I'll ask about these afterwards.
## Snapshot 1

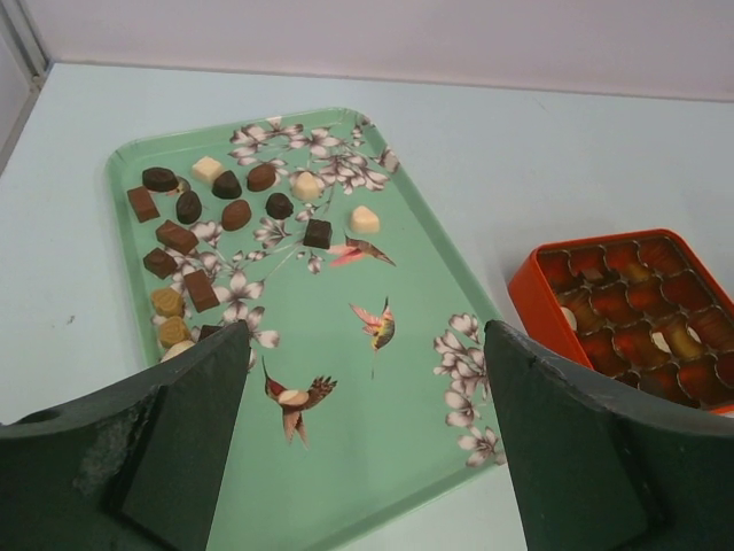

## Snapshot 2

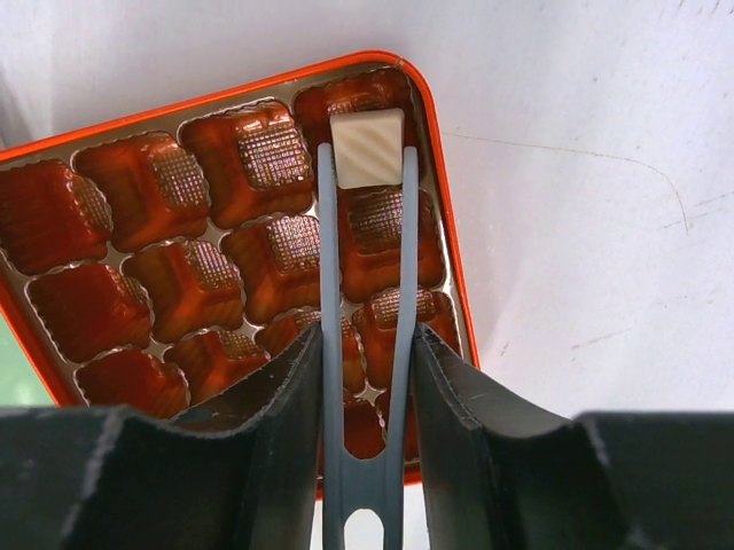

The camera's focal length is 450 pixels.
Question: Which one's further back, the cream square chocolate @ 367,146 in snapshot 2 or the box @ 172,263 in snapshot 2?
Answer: box

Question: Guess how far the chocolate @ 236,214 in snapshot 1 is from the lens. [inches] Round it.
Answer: 18

